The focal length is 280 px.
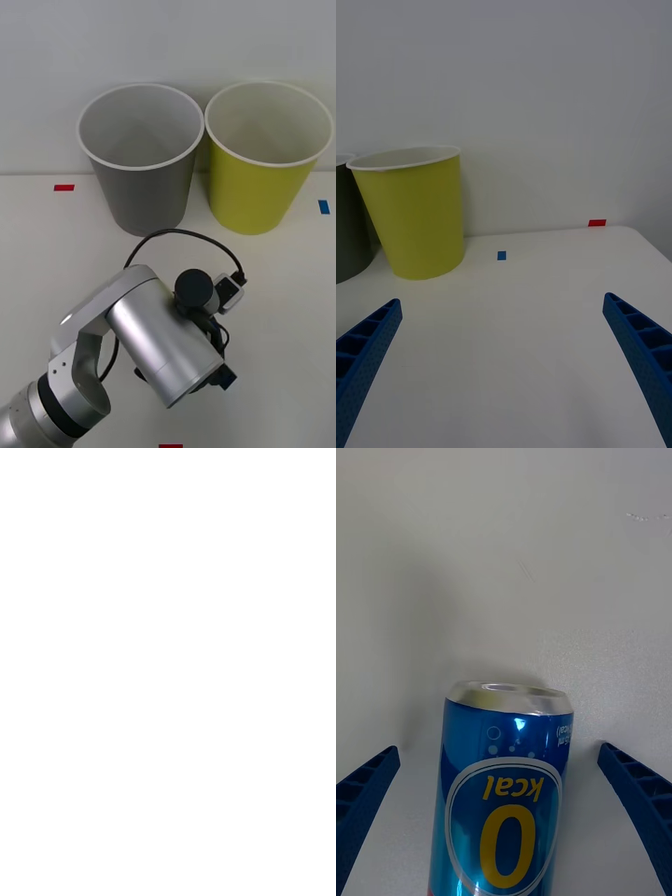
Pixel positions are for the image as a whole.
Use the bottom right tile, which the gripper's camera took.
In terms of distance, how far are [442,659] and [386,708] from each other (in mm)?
40

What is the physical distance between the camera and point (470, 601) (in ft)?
0.451

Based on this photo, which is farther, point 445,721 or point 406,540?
point 406,540

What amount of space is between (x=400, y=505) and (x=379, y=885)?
0.198 meters

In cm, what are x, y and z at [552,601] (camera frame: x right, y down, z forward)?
(2.4, -3.5, 13.4)

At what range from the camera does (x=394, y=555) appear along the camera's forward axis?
0.140 meters

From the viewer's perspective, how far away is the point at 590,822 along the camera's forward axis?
0.435 feet

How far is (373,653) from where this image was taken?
143 millimetres

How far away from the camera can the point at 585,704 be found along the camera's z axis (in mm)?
133

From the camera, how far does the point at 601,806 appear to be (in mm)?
132

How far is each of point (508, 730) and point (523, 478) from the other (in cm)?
12.2

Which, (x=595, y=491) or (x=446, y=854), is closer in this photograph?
(x=446, y=854)

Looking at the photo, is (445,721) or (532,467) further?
(532,467)

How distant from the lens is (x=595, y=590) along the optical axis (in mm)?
132

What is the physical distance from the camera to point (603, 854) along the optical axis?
0.429ft

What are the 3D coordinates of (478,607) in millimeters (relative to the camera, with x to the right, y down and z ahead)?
(-12, -33, 137)

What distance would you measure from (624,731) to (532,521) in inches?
4.36
